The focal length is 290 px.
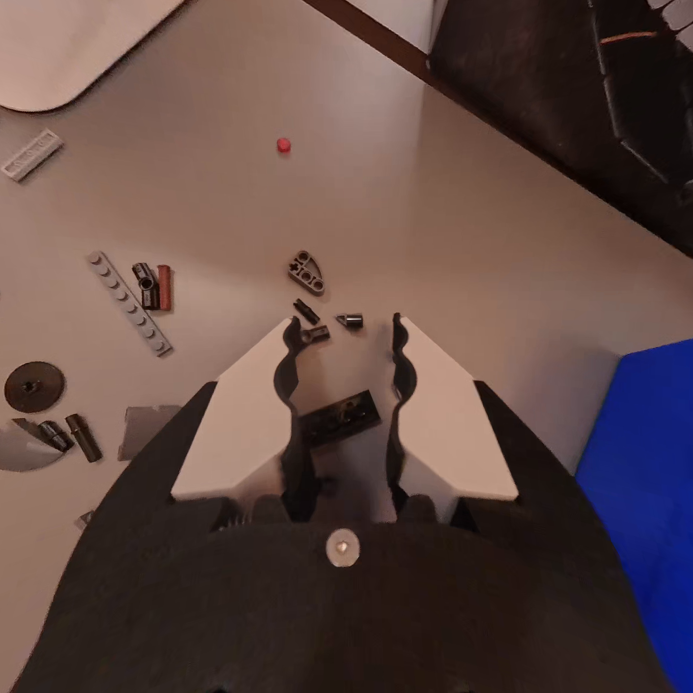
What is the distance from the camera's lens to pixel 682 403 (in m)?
0.119

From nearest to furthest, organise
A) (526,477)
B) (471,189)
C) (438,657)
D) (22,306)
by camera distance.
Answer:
(438,657) → (526,477) → (22,306) → (471,189)

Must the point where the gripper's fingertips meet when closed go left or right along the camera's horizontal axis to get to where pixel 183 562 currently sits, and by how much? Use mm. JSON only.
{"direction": "left", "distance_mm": 27}

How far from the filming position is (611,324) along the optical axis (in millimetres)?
176

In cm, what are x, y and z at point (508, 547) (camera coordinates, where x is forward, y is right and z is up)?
(5.3, 3.0, -3.7)

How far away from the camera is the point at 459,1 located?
15.9 cm

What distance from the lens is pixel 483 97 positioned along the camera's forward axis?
7.43 inches

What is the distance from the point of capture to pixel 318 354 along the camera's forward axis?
0.156 meters

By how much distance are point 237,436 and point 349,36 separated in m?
0.259

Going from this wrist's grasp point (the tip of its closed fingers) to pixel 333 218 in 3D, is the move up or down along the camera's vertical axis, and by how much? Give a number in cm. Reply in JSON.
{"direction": "up", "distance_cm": 6.0}

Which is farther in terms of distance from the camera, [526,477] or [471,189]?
[471,189]

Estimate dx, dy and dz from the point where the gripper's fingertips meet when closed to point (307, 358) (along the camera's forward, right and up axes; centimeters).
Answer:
(0.3, -2.1, -2.1)

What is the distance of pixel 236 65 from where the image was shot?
0.181 m

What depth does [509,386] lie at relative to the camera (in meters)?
0.163

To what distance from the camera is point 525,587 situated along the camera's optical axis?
1.78 inches

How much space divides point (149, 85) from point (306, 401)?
208 mm

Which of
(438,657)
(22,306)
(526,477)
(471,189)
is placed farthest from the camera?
(471,189)

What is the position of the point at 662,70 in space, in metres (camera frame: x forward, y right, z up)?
(0.136, 0.148, 0.129)

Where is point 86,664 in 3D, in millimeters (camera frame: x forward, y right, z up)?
(38, -34, -41)

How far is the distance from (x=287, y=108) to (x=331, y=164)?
1.79 inches

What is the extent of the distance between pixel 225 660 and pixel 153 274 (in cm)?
16.4

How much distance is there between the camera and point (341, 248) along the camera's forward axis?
0.168 m

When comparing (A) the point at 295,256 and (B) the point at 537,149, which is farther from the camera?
(B) the point at 537,149

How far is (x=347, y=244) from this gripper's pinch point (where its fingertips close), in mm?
47

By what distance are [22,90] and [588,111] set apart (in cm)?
31.4

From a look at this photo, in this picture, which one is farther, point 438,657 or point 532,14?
point 532,14
